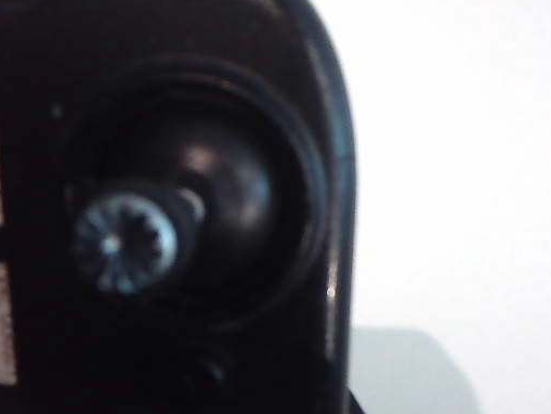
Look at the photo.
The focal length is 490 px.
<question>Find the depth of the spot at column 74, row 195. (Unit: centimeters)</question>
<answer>Depth: 6.2 centimeters.</answer>
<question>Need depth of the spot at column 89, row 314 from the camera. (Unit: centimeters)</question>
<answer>6.4 centimeters.</answer>
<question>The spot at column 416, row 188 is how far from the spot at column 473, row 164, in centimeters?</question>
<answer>Roughly 1.2 centimeters in a straight line.</answer>
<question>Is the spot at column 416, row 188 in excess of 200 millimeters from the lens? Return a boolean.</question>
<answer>false</answer>
